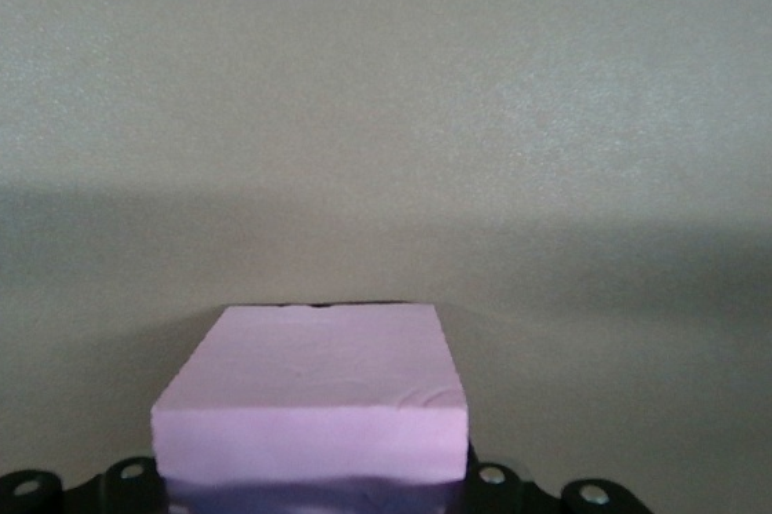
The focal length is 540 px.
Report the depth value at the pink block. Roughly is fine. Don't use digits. eleven centimetres
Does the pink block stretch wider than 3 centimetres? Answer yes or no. yes
